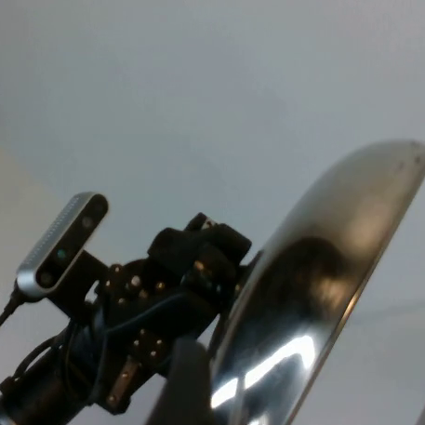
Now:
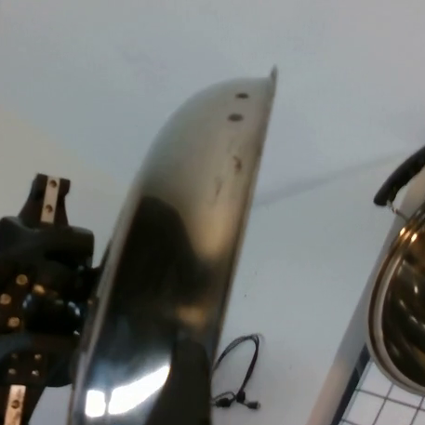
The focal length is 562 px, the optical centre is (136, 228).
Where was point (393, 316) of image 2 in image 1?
out of view
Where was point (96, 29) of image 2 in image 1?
[180, 147]
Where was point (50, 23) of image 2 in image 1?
[139, 138]
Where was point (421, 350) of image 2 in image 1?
out of view
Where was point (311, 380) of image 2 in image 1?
out of view
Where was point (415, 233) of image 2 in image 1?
out of view
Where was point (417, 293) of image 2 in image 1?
out of view
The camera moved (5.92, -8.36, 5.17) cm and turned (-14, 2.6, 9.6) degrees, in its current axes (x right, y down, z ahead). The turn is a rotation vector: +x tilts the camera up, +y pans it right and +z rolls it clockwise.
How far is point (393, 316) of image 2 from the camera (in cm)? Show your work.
Match in image 1: out of view, so can't triangulate
Depth by eye ≈ 52.6 cm
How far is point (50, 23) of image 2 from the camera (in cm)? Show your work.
Match in image 1: (139, 138)
Lens distortion: small
With the camera's turn undone = (139, 138) rotated by (14, -2.6, -9.6) degrees = (84, -8)
Disparity in x = 84 - 50 = 34 px
Pixels from centre = 84 - 136 = -52 px
Depth = (focal length * move right - pixels from centre * move ahead) / disparity = (562 * 5.92 - (-52) * 5.17) / 34 = (3327.04 - (-268.84)) / 34 = 3595.88 / 34 = 105.8 cm
